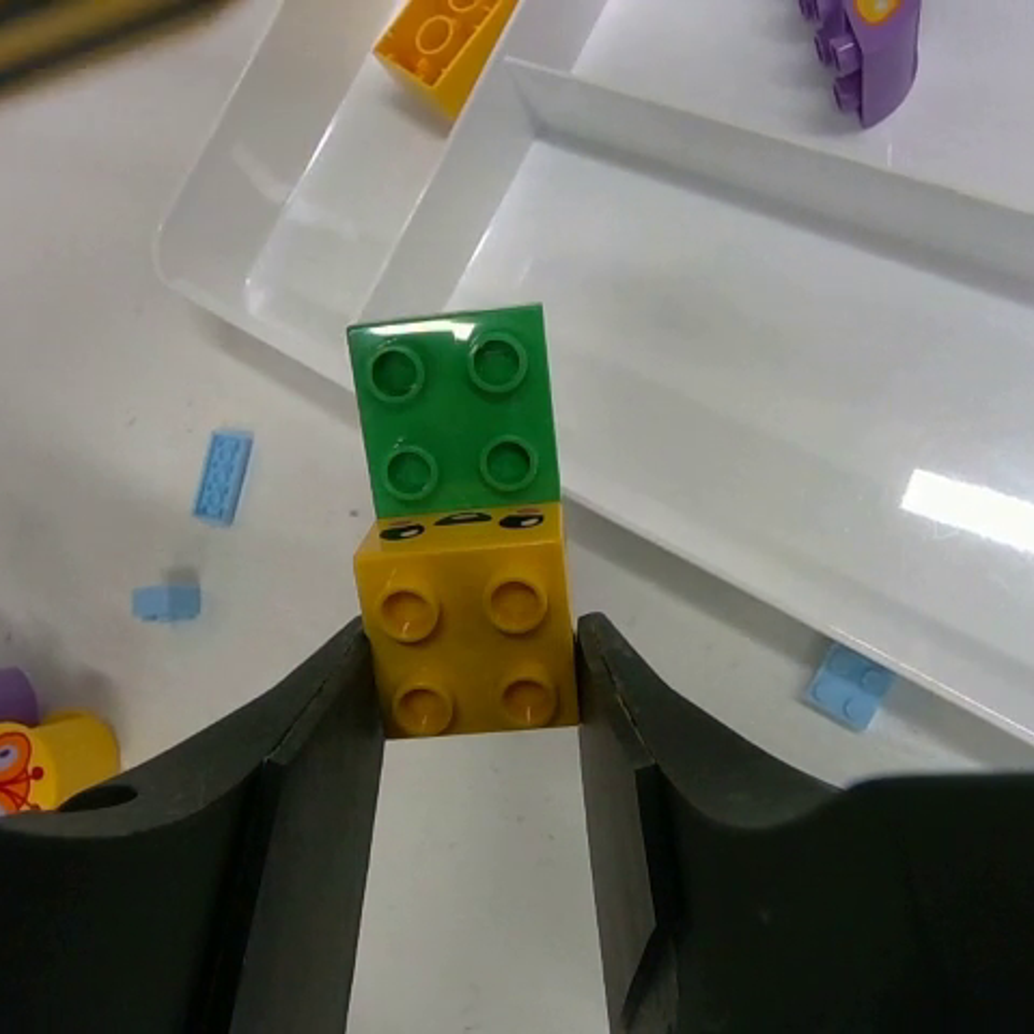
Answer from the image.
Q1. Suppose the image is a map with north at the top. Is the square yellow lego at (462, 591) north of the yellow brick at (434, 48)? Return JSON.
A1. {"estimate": "no"}

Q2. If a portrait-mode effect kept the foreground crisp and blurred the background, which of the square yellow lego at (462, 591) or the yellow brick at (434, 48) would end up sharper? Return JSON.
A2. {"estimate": "the square yellow lego"}

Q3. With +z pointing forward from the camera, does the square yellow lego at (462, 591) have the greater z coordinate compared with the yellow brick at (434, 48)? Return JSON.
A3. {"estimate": "no"}

